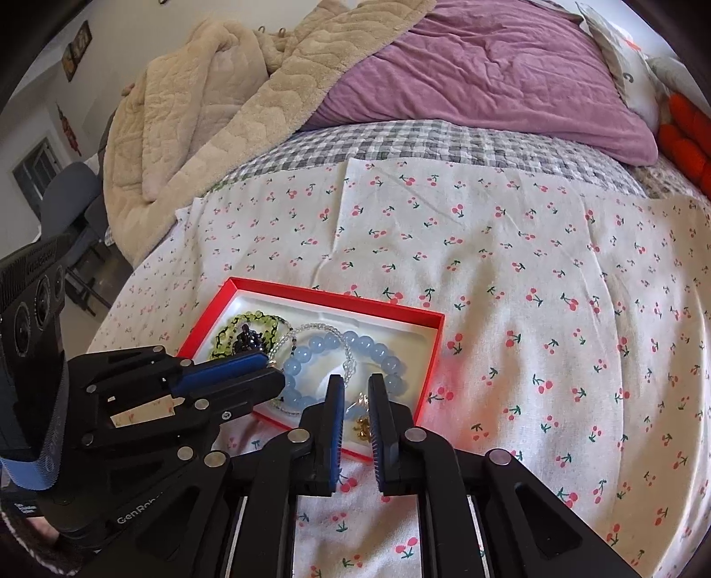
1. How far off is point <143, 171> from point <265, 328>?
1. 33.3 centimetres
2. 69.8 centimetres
2
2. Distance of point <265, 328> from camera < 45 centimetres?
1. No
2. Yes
2
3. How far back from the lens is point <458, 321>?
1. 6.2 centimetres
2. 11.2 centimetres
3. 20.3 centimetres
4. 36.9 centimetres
3
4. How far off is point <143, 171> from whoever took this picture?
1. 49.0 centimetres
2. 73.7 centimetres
1
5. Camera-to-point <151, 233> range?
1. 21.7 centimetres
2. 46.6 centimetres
2
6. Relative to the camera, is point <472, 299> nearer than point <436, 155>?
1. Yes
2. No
1
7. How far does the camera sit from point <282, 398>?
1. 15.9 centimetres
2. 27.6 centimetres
1
